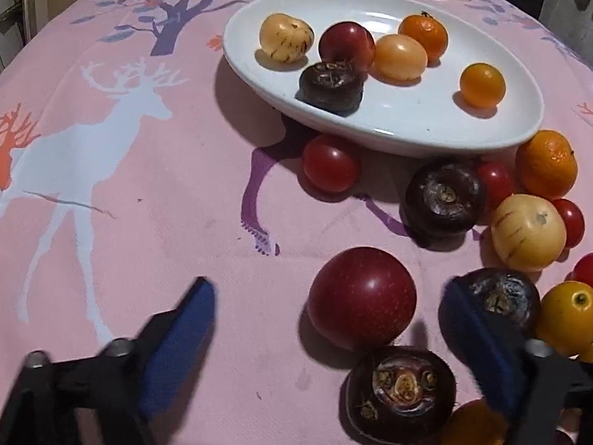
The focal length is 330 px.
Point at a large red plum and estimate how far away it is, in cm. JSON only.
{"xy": [362, 297], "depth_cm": 10.4}
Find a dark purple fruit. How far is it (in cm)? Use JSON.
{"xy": [398, 395], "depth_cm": 9.3}
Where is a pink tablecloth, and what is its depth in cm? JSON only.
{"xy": [131, 249], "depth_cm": 13.4}
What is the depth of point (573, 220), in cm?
14.9
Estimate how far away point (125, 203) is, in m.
0.15
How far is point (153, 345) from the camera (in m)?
0.07
